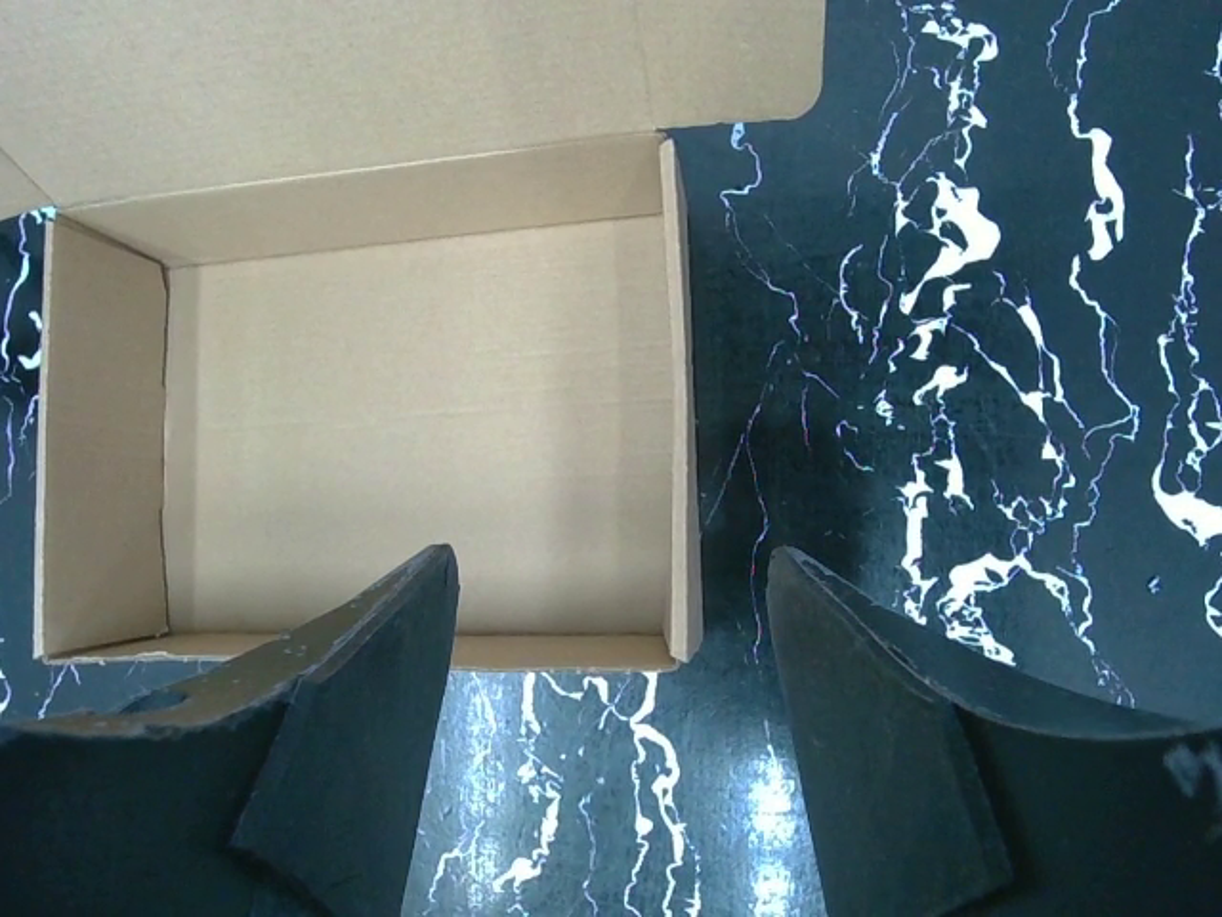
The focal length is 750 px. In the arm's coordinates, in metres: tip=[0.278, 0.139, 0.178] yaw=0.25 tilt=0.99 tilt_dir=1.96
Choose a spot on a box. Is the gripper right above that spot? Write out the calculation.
Box: at (367, 291)
Where the gripper would land: (677, 555)
Offset right in the image: about -0.149 m
Offset up in the image: about 0.120 m
Image right, in the arm's axes = (cos(yaw), sin(yaw)) = (cos(0.25), sin(0.25)) = (0.969, 0.247)
Image up, in the arm's axes = (-sin(yaw), cos(yaw)) = (-0.247, 0.969)
Move = offset right * image right + offset up * image up = -0.149 * (0.969, 0.247) + 0.120 * (-0.247, 0.969) = (-0.174, 0.079) m
New position = tip + move = (0.278, 0.139) + (-0.174, 0.079) = (0.104, 0.218) m
Length of the move = sqrt((-0.174)^2 + 0.079^2) = 0.191 m
Lined up (within 0.02 m)? 0.191 >= 0.02, so no
